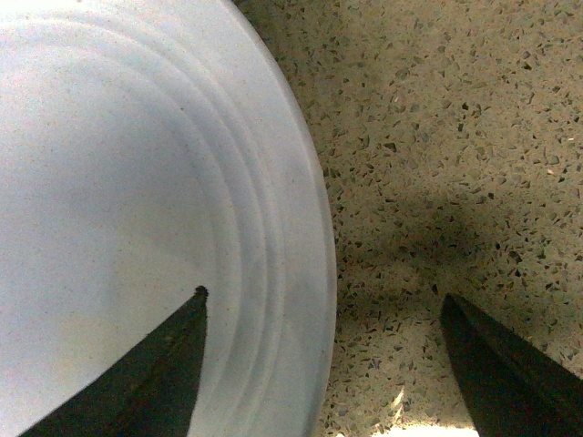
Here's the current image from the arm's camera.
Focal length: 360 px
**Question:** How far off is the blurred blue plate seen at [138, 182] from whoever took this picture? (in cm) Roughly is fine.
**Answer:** 12 cm

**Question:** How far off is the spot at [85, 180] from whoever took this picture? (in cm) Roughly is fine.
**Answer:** 12 cm

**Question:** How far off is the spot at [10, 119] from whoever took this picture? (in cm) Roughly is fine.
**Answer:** 13 cm

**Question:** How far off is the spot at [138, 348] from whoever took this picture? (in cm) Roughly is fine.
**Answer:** 7 cm

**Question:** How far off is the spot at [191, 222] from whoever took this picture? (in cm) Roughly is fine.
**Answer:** 12 cm

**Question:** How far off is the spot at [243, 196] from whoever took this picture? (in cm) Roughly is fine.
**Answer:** 11 cm

